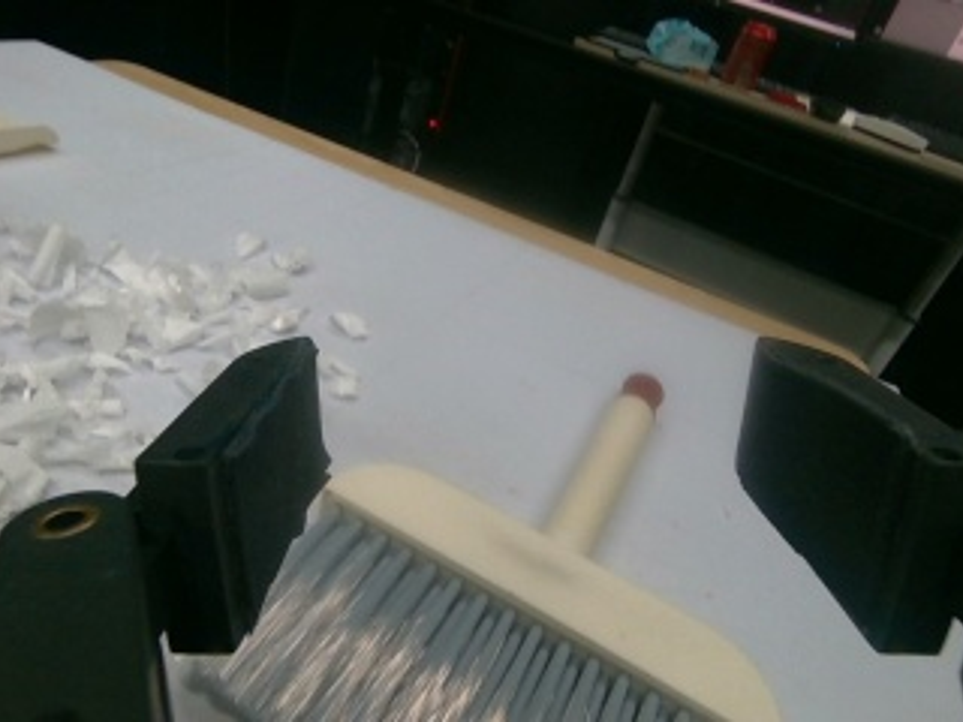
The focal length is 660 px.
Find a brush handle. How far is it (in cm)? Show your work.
Pixel: (615, 443)
Edges: (587, 451), (630, 473)
Size in the image = √((630 − 587)² + (473 − 451)²) = 48 px
Actual size ≈ 2.2 cm
Distance = focal length × actual size ÷ size in the image = 660 × 2.2 ÷ 48 = 30.3 cm
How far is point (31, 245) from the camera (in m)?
0.336
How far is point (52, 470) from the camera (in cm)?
22.5
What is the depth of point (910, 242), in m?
1.485
